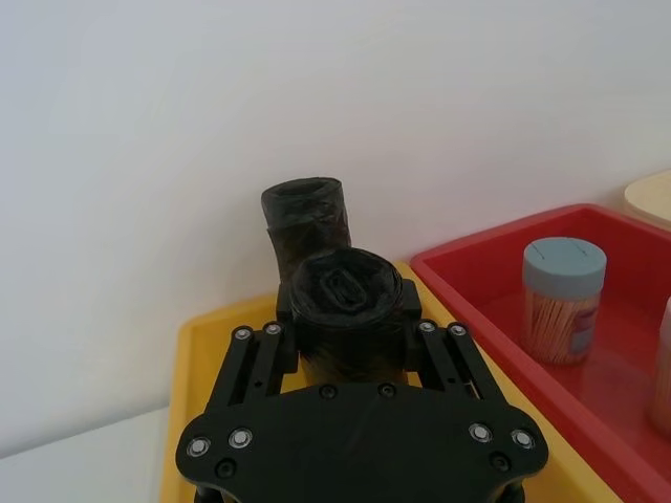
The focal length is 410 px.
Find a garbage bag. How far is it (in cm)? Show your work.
Position in the image: (304, 210)
Opposite edges: (270, 235), (346, 217)
Apparent size = sqrt((346 - 270)**2 + (235 - 217)**2) = 78 px
Actual size ~ 4.6 cm
Distance = focal length * actual size / apparent size = 410 * 4.6 / 78 = 24.2 cm
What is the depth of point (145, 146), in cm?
24.7
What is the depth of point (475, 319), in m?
0.267
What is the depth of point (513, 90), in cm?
32.0
